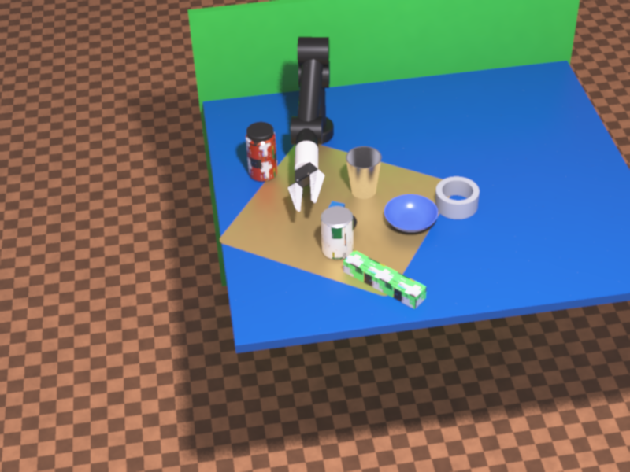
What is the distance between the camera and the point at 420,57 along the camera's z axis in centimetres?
310.4

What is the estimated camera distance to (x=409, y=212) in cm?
271.9

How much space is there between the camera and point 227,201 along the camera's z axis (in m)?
2.775

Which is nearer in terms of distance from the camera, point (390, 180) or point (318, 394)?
point (390, 180)

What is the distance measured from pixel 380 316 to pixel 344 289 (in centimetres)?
11.7

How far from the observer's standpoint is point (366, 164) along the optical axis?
277.2 centimetres

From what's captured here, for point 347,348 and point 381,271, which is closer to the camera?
point 381,271

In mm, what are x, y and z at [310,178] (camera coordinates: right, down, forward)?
(-10, -136, 2647)

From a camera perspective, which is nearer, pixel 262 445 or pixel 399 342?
pixel 262 445

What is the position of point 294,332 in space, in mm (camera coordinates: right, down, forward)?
(-46, 213, 2445)

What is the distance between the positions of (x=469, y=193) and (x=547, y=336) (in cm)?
84.4

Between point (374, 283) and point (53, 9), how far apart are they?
114.28 inches

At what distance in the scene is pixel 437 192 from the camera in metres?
2.703

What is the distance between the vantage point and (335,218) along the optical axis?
2.551 m

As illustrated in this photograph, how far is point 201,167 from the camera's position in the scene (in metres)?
4.041

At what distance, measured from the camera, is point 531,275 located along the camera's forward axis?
255.3cm

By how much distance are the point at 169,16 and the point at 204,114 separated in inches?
71.62
